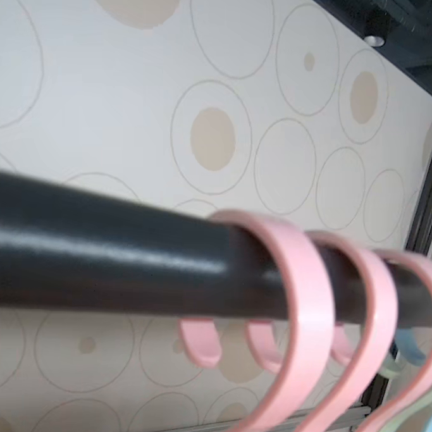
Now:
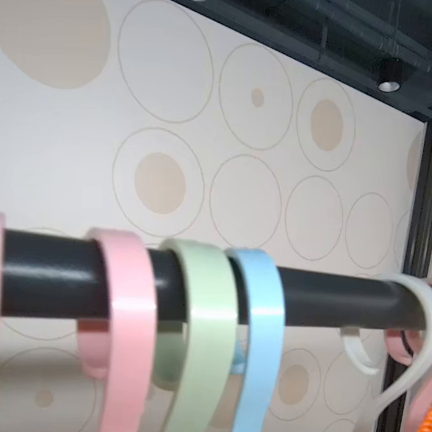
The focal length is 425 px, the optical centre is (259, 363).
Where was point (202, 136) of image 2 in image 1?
[256, 95]
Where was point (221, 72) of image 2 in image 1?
[280, 31]
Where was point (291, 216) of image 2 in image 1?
[321, 184]
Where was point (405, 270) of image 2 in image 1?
[408, 247]
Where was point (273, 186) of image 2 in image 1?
[310, 153]
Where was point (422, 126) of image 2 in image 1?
out of view
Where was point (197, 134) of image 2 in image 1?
[251, 93]
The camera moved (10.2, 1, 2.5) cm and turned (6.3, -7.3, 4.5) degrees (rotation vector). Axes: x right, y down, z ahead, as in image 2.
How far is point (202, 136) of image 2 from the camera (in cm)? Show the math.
In image 1: (256, 95)
Lens distortion: small, but non-square pixels can throw off triangulation
Estimated depth ≈ 47.7 cm
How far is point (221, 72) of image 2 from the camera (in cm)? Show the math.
In image 1: (280, 31)
Lens distortion: small, but non-square pixels can throw off triangulation
Estimated depth ≈ 47.3 cm
